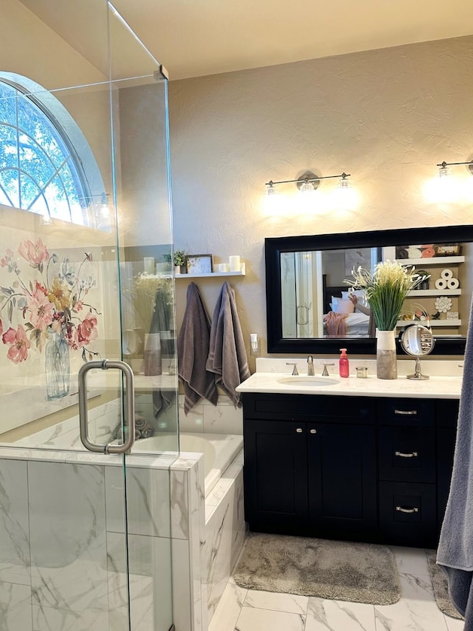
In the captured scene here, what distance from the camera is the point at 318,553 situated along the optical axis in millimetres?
2339

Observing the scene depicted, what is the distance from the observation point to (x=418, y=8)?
2378mm

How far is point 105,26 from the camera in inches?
61.9

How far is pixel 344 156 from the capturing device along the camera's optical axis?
2.87 m

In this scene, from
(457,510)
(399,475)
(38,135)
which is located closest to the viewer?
(457,510)

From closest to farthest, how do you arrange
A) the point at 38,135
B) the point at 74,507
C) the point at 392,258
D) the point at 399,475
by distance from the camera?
the point at 74,507, the point at 38,135, the point at 399,475, the point at 392,258

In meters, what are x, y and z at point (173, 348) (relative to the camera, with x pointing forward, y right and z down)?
(1.75, -0.25, 0.13)

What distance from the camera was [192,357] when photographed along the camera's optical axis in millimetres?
3033

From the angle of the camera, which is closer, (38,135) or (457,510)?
(457,510)

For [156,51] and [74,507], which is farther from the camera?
[156,51]

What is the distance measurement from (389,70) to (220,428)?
2600mm

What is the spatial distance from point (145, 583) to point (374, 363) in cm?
188

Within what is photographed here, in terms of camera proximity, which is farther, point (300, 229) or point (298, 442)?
point (300, 229)

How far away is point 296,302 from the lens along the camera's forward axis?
2970 millimetres

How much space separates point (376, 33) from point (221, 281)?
70.5 inches

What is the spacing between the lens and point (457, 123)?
268cm

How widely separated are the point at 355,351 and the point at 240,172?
56.9 inches

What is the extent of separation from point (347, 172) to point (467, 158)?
713mm

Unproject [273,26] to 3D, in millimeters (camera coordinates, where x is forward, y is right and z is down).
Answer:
(2502, 209, -1653)

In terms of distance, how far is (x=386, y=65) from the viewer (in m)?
2.77

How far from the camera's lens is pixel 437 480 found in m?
2.28

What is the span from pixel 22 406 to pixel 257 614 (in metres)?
1.35

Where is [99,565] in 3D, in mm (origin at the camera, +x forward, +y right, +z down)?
(1448, -452, 822)
